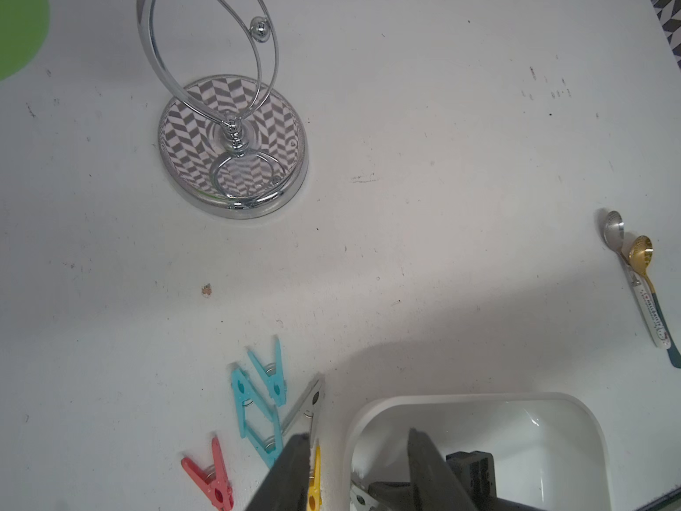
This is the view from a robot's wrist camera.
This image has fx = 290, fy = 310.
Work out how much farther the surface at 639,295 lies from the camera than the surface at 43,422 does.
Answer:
16.0 cm
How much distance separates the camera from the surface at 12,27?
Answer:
12.2 cm
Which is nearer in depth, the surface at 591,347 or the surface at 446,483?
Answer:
The surface at 446,483
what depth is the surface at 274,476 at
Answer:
6.9 cm
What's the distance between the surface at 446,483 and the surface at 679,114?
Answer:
77.0 cm
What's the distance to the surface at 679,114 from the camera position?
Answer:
52.0 cm
